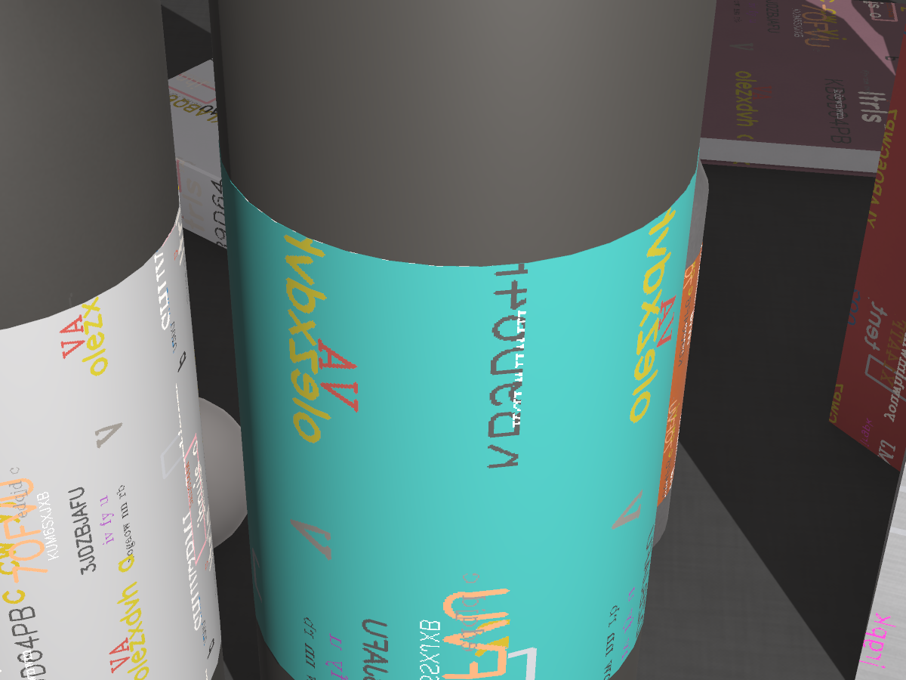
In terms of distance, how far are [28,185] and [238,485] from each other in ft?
0.58

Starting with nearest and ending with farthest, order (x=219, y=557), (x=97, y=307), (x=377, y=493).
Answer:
(x=97, y=307)
(x=377, y=493)
(x=219, y=557)

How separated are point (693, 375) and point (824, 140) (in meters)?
0.14

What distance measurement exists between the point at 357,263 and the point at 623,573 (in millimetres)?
99

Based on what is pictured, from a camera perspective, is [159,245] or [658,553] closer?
[159,245]

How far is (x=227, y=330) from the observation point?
20.39 inches

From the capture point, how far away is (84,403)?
27.9 cm

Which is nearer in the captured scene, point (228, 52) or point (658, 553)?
point (228, 52)

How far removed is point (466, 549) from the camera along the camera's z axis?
1.009 ft

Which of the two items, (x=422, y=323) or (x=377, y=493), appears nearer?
(x=422, y=323)

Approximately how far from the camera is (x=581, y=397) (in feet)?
0.96

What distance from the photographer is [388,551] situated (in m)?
0.31

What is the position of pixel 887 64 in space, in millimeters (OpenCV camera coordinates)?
(170, -108, 647)

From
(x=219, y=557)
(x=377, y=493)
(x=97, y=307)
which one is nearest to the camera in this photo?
(x=97, y=307)

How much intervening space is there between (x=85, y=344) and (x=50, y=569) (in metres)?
0.05

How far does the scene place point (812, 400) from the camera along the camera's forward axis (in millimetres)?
494

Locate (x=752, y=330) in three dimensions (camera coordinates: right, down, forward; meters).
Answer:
(0.094, -0.003, 0.523)

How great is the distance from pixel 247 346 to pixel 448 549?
0.05 meters

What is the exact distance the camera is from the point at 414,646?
32.4 cm

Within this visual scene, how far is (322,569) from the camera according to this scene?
321mm

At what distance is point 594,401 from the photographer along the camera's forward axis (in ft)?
0.97

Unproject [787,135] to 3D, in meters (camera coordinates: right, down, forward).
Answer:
(0.121, -0.074, 0.600)

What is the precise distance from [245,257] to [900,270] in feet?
0.70
